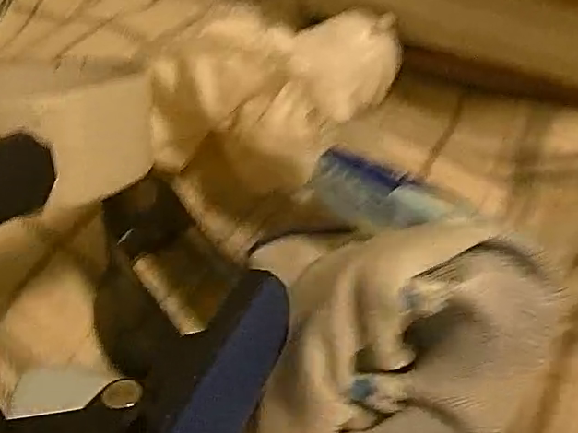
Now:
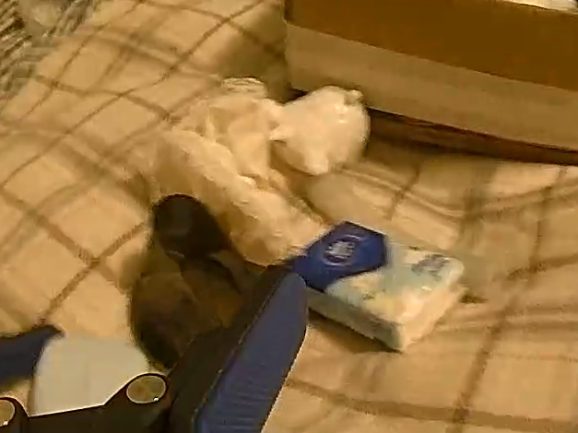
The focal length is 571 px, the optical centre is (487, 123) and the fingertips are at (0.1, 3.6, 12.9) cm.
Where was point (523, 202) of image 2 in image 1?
out of view
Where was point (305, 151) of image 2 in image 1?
[323, 92]
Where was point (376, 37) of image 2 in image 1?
out of view
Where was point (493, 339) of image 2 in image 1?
[561, 352]
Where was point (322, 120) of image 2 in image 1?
[344, 53]
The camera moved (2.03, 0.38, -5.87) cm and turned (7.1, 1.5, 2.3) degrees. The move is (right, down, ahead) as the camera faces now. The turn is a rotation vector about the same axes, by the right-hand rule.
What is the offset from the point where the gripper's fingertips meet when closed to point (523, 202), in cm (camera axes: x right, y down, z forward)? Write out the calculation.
Same point in image 1: out of view, so can't triangulate
Depth by eye ≈ 31.6 cm
Right of the camera = (x - centre x) × depth / focal length = (523 - 487) × 31.6 / 571 = 2.0 cm
Down from the camera = (y - centre y) × depth / focal length = (202 - 123) × 31.6 / 571 = 4.4 cm
From the fingertips = (right, down, depth) - fingertips = (2.0, 4.4, 31.6) - (0.1, 3.6, 12.9) = (1.9, 0.8, 18.7) cm
Between the fingers? no
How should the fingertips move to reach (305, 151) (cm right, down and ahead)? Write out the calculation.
Same point in image 1: (323, 92)
Lens distortion: too large to triangulate
Depth by eye ≈ 29.9 cm
Right of the camera ≈ -9.9 cm
Down from the camera ≈ 1.5 cm
From the fingertips = (right, down, depth) - fingertips = (-9.9, 1.5, 29.9) - (0.1, 3.6, 12.9) = (-10.0, -2.1, 17.0) cm
Between the fingers? no
